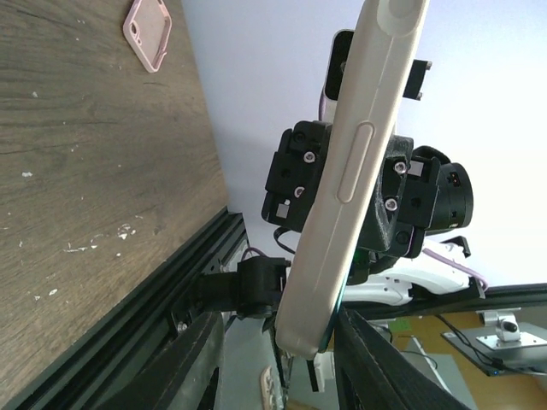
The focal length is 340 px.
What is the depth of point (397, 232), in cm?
19.4
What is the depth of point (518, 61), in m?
0.646
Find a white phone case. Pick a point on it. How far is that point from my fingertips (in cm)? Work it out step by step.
Where the fingertips would meet: at (279, 329), depth ≈ 9.5 cm
White phone case: at (388, 30), depth ≈ 6.8 cm
Forward = object depth - fingertip depth = 6.8 - 9.5 = -2.7 cm
Right of the fingertips ≈ 2.2 cm
Down from the fingertips ≈ -7.1 cm
Total distance = √(forward² + right² + down²) = √((-2.7)² + 2.2² + (-7.1)²) = 7.9 cm
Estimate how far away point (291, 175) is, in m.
0.214
